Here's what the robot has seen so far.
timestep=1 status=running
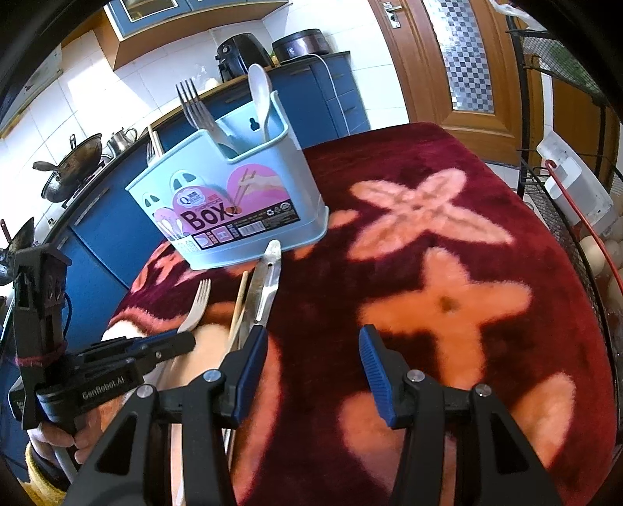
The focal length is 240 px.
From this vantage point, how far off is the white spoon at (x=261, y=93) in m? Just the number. 0.164
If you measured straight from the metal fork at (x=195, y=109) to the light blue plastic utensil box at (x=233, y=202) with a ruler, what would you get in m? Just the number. 0.108
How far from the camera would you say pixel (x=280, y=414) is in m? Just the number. 0.121
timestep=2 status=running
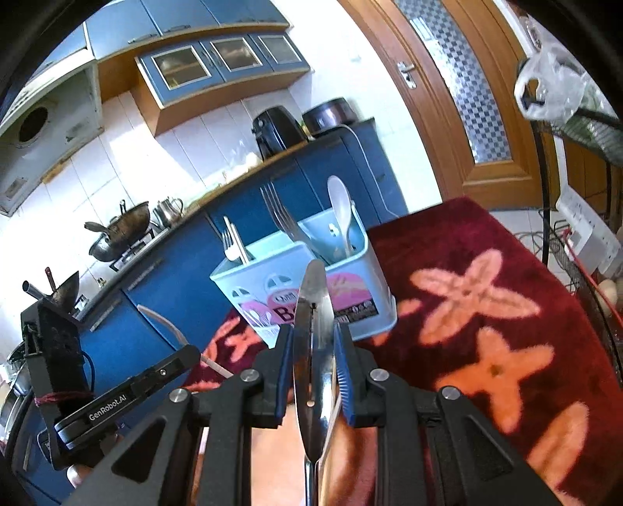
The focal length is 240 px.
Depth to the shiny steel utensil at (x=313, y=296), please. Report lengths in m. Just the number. 0.133
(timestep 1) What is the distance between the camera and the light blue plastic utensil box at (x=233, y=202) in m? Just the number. 0.199
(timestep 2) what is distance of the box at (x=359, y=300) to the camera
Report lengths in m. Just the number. 0.249
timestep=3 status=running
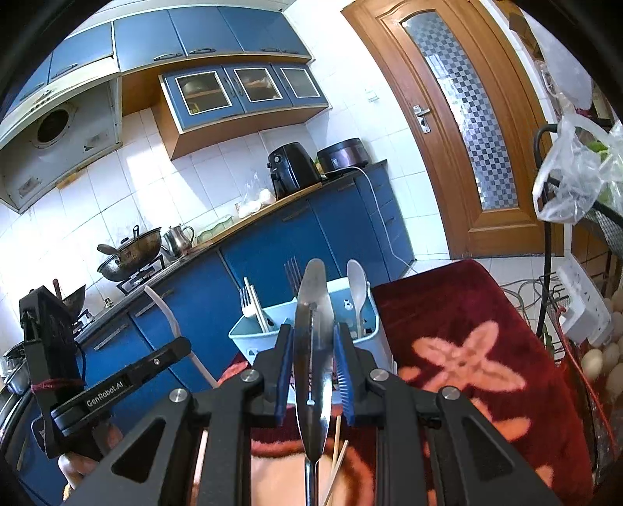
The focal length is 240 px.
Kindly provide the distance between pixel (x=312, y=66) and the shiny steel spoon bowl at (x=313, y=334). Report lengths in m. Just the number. 1.937
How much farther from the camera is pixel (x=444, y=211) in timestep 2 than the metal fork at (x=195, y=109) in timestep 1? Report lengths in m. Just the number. 0.236
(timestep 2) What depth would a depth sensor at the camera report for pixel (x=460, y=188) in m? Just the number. 1.236
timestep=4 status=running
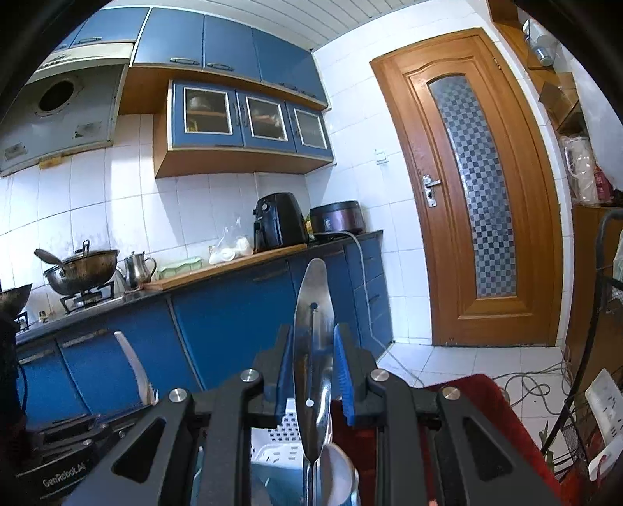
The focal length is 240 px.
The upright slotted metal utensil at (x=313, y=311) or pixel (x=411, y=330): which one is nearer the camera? upright slotted metal utensil at (x=313, y=311)
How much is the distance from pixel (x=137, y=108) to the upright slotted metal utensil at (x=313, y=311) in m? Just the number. 1.422
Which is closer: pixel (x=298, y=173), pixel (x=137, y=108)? pixel (x=137, y=108)
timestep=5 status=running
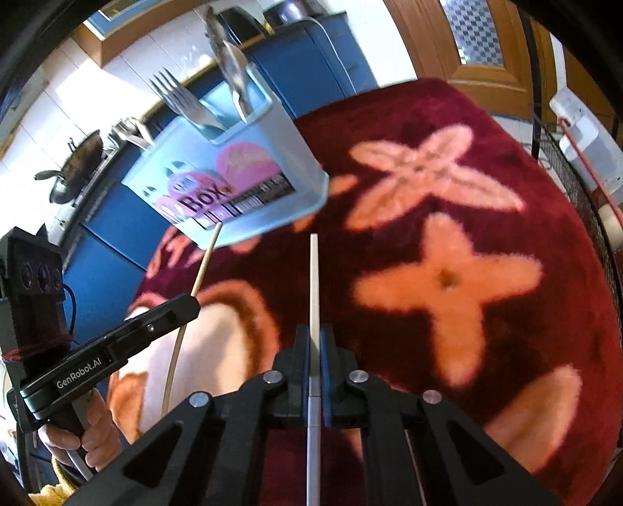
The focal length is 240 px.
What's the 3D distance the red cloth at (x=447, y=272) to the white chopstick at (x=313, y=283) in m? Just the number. 0.081
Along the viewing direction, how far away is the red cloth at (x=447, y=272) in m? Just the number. 0.119
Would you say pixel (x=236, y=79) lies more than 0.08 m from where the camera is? yes
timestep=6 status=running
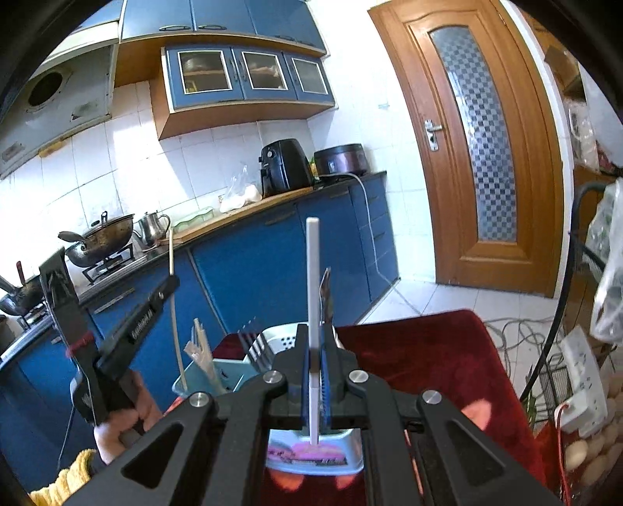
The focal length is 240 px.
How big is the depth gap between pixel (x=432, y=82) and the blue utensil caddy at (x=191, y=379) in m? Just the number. 0.632
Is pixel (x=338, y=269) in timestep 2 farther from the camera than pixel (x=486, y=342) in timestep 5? yes
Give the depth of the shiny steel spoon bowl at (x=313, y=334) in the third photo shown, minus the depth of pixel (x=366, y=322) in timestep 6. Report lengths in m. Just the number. -1.224
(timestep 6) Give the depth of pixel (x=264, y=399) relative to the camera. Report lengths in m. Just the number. 0.068
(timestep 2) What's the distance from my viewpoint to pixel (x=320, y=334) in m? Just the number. 0.123
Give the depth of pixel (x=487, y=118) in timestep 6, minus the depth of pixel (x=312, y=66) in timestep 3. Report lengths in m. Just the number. -0.492
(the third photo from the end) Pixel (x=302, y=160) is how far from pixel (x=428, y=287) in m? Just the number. 1.095
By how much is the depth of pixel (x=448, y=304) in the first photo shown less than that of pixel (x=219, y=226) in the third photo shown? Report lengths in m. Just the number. 1.042
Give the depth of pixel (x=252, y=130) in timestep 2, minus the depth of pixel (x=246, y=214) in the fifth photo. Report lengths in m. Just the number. 0.916
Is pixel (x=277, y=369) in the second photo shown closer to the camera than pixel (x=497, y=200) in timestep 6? yes
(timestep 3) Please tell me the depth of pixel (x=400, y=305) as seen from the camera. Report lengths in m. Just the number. 0.432
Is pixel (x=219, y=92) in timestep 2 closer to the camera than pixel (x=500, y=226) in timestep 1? no
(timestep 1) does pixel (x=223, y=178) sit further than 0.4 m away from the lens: no
